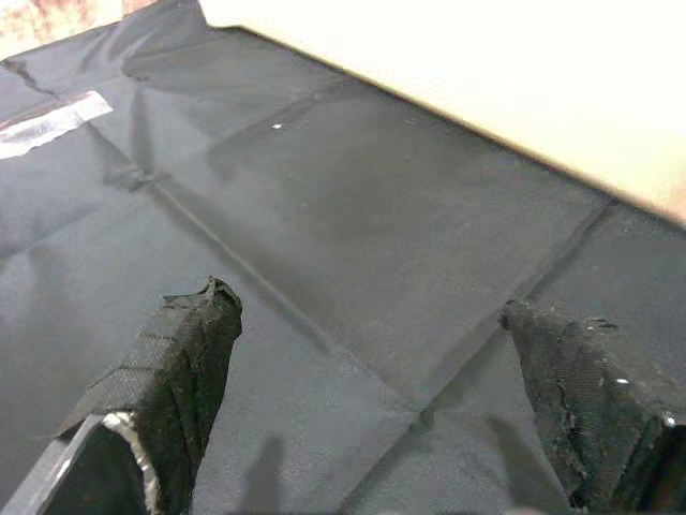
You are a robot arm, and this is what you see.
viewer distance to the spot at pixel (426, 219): 9.4 in
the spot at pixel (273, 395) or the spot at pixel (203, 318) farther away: The spot at pixel (273, 395)
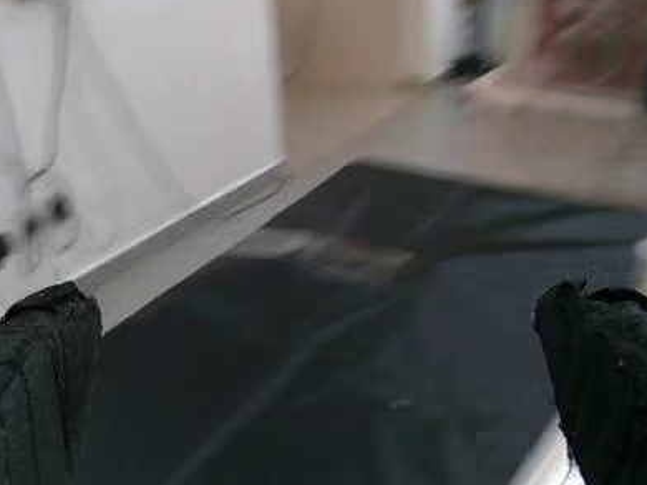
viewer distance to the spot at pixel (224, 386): 19.3 in
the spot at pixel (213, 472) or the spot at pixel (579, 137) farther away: The spot at pixel (579, 137)
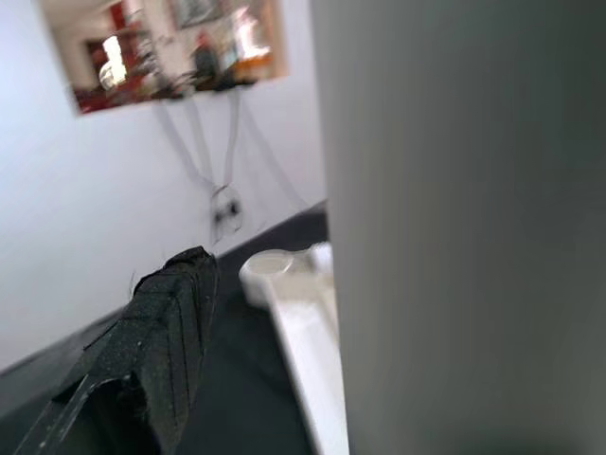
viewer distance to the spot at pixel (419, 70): 3.3 in
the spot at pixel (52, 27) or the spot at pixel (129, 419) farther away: The spot at pixel (52, 27)
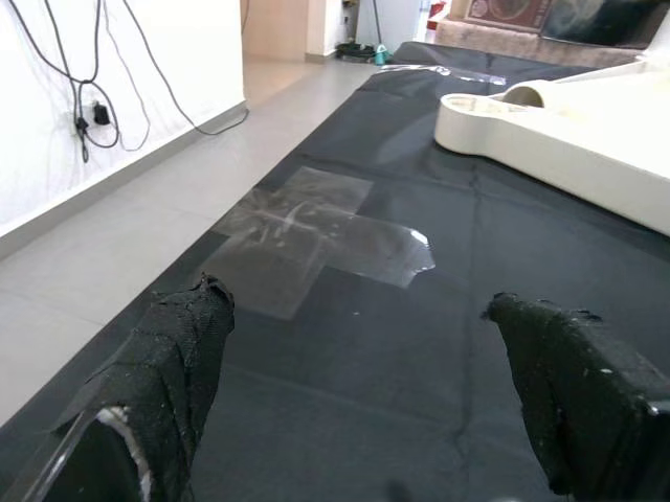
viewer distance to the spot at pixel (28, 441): 6.0 in
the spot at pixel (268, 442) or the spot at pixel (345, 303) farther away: The spot at pixel (345, 303)
